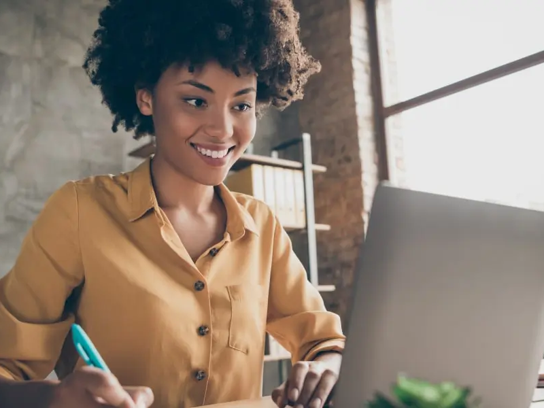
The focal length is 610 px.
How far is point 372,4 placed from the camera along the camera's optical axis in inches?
160

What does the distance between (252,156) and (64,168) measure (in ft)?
3.52

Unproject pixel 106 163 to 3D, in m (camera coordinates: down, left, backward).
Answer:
(-0.23, 0.95, -3.63)

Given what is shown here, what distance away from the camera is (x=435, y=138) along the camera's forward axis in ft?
12.3

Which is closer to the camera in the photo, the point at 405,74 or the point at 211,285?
the point at 211,285

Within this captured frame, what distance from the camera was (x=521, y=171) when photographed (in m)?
3.28

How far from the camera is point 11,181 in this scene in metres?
3.33

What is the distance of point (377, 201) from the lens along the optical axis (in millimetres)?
495

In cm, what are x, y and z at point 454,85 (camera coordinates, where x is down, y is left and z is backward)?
(-71, -109, -357)

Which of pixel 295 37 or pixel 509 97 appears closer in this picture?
pixel 295 37

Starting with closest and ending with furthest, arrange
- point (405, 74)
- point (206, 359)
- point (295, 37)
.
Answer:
point (206, 359), point (295, 37), point (405, 74)

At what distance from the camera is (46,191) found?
11.3 ft

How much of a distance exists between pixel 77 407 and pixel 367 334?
1.24 ft

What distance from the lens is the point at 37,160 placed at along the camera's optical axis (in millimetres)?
3422

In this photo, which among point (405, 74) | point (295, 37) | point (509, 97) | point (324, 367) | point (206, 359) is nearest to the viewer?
point (324, 367)

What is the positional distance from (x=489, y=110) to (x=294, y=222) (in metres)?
1.30

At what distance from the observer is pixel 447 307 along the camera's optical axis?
54cm

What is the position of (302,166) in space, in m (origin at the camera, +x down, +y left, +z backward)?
(-0.21, -0.17, -3.51)

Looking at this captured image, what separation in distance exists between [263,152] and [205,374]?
3294 millimetres

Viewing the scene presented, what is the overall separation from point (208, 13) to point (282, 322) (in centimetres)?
62

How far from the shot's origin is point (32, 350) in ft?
3.14

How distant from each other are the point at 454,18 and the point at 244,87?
2910 mm

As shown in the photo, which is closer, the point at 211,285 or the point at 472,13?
the point at 211,285
